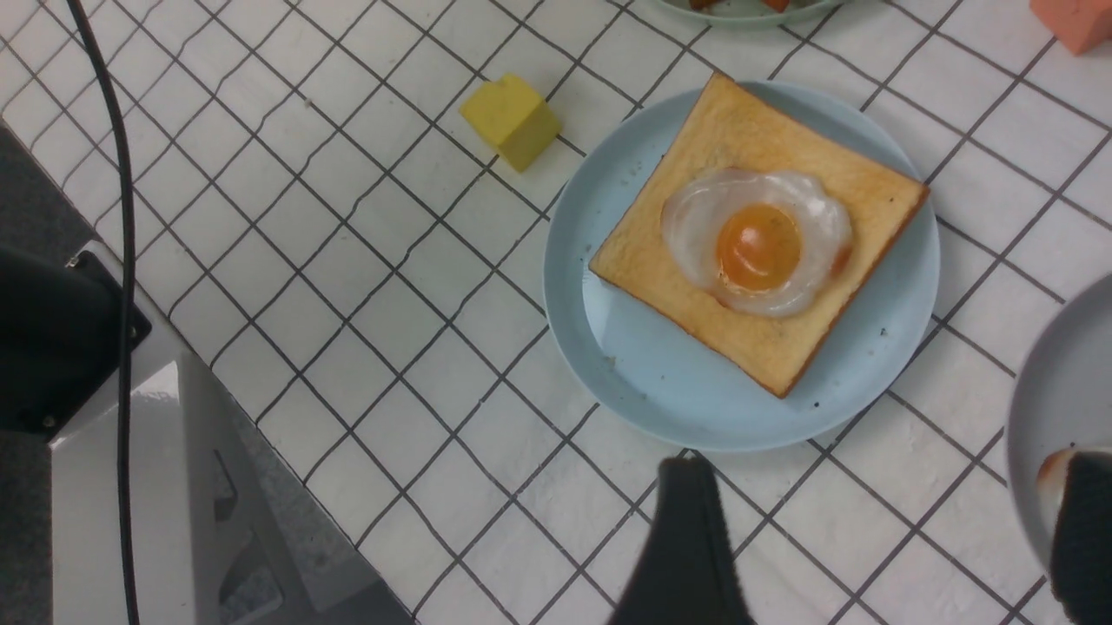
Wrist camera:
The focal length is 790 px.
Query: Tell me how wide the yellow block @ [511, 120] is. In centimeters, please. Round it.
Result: 5 centimeters
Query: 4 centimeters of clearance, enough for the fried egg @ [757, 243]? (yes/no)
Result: no
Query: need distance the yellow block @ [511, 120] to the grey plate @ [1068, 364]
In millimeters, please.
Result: 288 millimeters
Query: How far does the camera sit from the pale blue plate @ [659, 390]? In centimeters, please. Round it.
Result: 39 centimeters
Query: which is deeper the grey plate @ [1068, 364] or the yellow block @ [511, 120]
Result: the yellow block
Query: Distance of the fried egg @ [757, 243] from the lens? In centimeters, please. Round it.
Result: 36 centimeters
